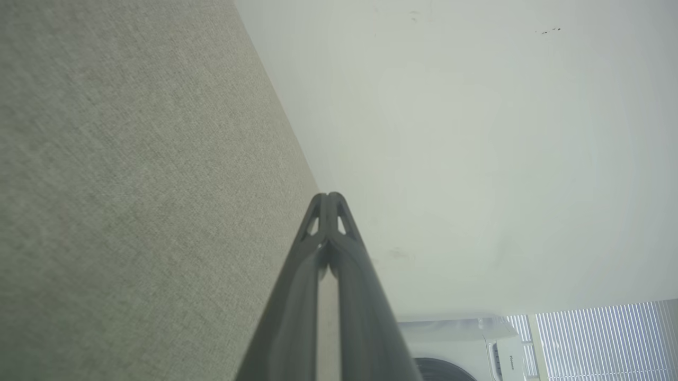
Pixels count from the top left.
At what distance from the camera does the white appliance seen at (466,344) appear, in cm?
106.0
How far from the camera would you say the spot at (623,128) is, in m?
0.592
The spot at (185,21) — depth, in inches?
8.5
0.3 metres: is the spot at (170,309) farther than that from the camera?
nope
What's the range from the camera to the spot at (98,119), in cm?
13.5
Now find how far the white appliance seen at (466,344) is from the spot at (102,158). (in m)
1.346
